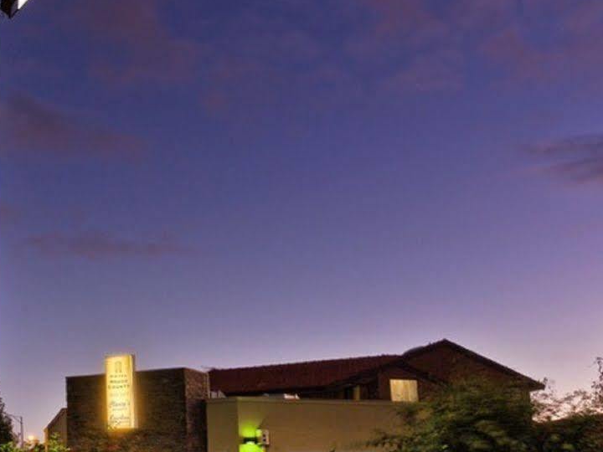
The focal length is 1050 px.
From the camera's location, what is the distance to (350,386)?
171 feet

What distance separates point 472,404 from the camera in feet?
26.1

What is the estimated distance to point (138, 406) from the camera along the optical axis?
3830cm

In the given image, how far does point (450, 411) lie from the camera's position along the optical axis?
797 cm

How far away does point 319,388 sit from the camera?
5484cm

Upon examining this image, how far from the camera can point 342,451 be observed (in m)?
43.5

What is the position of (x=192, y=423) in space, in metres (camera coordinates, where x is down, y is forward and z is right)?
(7.24, 38.60, -4.01)

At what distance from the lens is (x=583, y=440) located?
25.4 feet

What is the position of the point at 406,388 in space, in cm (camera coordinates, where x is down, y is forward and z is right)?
(783, 5069, 506)

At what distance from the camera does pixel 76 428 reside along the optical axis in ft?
127

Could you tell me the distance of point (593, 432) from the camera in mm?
7913

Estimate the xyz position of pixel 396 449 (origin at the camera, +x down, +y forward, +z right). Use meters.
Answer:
(1.71, 8.11, 0.73)
